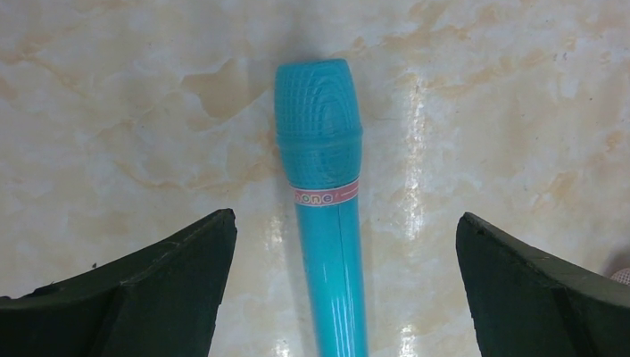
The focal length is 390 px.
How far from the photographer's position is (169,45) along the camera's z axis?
0.666 ft

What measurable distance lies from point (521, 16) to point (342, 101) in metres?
0.134

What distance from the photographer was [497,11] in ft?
0.721

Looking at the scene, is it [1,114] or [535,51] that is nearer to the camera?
[1,114]

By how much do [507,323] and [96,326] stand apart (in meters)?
0.094

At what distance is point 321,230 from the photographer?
7.95 inches

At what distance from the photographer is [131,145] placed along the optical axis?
0.213 metres

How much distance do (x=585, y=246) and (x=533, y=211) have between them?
0.191ft

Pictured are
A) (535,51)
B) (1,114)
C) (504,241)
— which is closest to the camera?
(504,241)

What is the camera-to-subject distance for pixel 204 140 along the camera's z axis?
21.8 centimetres

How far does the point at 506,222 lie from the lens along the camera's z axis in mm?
257

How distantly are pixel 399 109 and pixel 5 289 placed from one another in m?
0.244

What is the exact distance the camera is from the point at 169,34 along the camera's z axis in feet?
0.662

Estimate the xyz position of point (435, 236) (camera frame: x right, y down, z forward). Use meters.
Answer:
(0.080, 0.039, 0.252)

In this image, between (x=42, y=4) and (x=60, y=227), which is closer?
(x=42, y=4)

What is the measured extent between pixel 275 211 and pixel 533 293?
166 mm

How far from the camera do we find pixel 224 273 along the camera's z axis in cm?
14.3

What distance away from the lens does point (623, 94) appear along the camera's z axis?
0.801ft

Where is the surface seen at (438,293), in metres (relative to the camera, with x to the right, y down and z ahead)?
(0.086, 0.080, 0.264)

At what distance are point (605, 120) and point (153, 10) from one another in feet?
0.942

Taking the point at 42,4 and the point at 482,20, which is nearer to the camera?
the point at 42,4

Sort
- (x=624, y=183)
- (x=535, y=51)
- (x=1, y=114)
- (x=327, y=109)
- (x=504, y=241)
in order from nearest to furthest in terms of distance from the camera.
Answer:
(x=504, y=241)
(x=327, y=109)
(x=1, y=114)
(x=535, y=51)
(x=624, y=183)

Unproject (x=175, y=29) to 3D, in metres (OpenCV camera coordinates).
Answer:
(-0.072, -0.077, 0.202)
